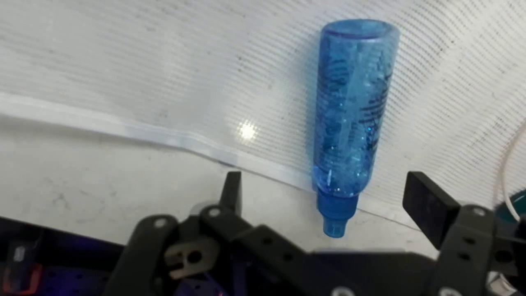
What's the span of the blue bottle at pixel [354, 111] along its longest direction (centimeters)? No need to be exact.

Roughly 11 centimeters.

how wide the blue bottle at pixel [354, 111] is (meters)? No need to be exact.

Looks like 0.03 meters.

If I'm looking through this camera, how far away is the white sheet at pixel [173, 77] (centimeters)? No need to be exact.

Approximately 14 centimeters.

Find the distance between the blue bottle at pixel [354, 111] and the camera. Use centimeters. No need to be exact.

The depth is 13 centimeters.

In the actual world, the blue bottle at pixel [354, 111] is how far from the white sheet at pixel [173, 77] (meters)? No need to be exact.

I'd say 0.08 meters.

